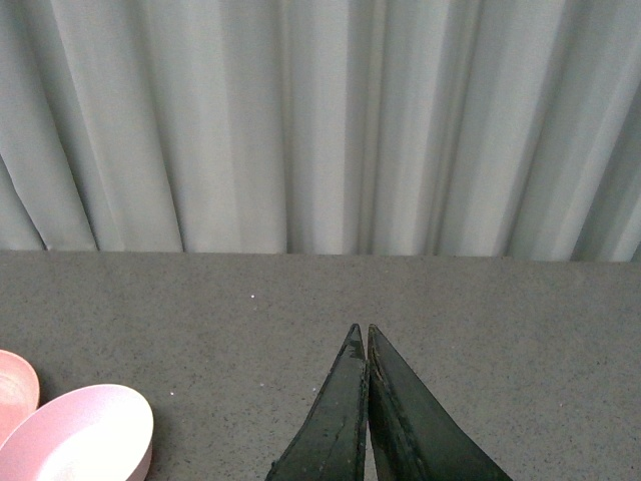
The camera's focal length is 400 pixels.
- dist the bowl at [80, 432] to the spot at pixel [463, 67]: 25.0 inches
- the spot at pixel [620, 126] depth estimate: 22.3 inches
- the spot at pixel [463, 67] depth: 22.1 inches
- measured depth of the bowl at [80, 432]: 14.8 inches
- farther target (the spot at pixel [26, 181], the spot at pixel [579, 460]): The spot at pixel [26, 181]
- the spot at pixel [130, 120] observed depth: 21.6 inches
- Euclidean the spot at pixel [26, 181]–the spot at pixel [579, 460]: 30.3 inches
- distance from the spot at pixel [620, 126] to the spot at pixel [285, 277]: 20.9 inches
